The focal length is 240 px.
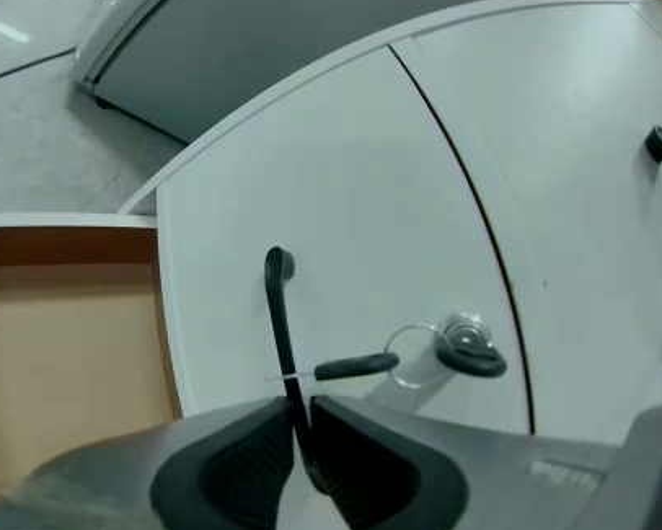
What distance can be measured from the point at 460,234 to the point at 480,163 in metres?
0.029

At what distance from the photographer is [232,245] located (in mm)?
121

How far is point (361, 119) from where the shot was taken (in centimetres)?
10.4

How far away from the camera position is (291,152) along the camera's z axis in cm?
11.5

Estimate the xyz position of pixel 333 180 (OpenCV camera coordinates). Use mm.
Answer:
(2, -37, 105)

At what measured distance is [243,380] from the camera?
109 millimetres

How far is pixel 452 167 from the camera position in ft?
0.292

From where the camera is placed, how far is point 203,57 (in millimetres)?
329

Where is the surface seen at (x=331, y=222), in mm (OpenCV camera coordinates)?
(1, -18, 103)

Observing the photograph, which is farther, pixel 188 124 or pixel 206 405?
pixel 188 124

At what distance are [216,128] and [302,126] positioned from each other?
6.7 centimetres

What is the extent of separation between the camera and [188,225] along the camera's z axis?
0.443ft

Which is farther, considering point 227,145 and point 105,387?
point 105,387

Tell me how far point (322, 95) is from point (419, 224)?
8.4cm

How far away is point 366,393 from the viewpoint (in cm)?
9.9

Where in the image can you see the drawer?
(48, 388)

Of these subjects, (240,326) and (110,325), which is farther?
(110,325)

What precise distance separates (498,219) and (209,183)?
0.479 ft

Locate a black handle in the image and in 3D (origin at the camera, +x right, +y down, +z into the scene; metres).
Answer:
[278,323], at (-0.023, 0.026, 0.104)
